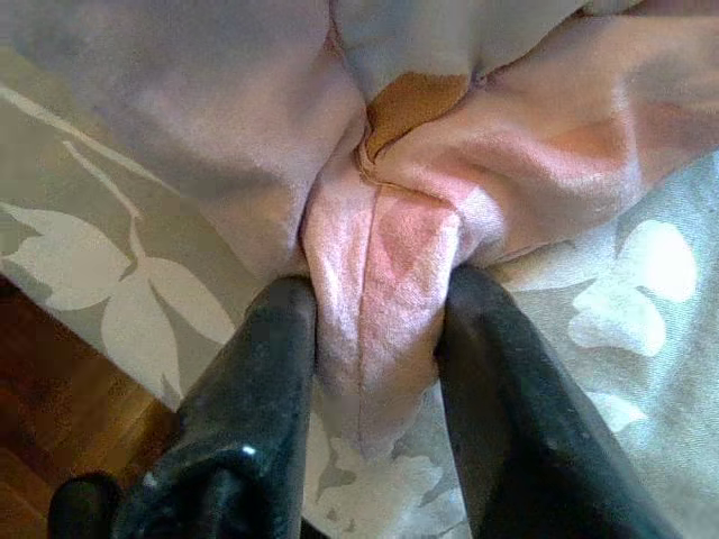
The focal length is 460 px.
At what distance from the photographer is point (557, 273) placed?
97mm

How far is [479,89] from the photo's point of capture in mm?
86

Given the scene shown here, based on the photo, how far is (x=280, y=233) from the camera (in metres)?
0.09

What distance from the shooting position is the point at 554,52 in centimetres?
7.8

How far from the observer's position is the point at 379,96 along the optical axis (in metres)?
0.09

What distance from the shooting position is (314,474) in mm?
115

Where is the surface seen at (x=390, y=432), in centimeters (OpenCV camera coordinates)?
(0.9, 4.0, 10.8)

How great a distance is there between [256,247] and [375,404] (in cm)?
4.3

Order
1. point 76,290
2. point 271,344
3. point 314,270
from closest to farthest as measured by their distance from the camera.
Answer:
point 271,344
point 314,270
point 76,290

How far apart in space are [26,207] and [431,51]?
113 mm

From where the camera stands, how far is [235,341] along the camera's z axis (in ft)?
0.23

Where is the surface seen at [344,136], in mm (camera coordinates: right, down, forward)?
(-2, -26, 88)

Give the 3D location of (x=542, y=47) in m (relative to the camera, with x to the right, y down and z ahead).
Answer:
(0.034, -0.039, 0.079)

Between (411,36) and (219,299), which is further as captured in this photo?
(219,299)

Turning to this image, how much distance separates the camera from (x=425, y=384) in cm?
9.5

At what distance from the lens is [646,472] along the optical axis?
0.327 ft

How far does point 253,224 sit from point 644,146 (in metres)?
0.08

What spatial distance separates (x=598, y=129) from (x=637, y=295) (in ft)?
0.13

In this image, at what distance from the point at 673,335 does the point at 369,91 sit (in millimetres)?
85

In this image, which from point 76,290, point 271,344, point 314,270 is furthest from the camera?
point 76,290

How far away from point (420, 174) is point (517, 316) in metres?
0.03

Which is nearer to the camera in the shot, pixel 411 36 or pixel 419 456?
pixel 411 36

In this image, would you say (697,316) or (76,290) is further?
(76,290)
